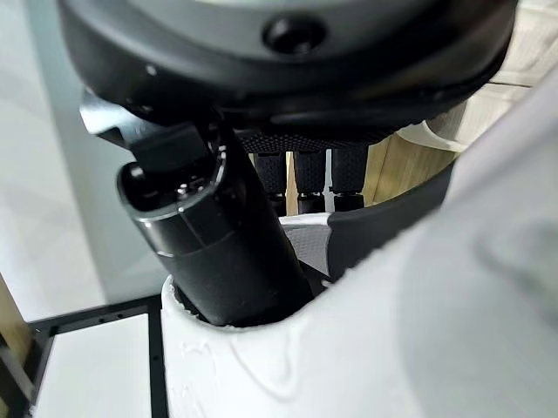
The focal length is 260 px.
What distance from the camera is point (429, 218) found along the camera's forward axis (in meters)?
0.056

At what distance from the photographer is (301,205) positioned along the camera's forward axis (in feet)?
0.490

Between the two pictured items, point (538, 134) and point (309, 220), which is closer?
point (538, 134)

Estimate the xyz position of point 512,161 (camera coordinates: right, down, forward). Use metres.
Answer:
(0.043, -0.010, 0.048)

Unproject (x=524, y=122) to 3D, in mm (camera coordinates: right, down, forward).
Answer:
(47, -18, 49)

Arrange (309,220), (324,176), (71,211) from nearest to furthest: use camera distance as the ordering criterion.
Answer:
(309,220)
(324,176)
(71,211)

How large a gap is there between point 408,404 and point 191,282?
0.162 ft

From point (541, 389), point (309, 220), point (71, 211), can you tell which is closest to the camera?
point (541, 389)

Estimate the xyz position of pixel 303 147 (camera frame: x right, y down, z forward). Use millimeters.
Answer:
(8, -20, 78)

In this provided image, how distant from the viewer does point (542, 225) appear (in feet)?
0.136

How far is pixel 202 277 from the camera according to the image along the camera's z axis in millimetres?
62

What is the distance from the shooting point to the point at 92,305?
51.6cm

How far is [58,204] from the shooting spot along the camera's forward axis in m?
0.419

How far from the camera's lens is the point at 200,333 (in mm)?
71

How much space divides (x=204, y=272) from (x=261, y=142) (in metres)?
0.038

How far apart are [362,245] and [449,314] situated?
0.035m

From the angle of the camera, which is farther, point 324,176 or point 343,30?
point 324,176

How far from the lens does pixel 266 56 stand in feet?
0.152

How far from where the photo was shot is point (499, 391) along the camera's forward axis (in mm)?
38

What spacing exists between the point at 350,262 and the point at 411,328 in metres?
0.034

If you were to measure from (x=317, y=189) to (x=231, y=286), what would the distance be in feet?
0.309

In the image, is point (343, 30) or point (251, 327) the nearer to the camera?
point (343, 30)
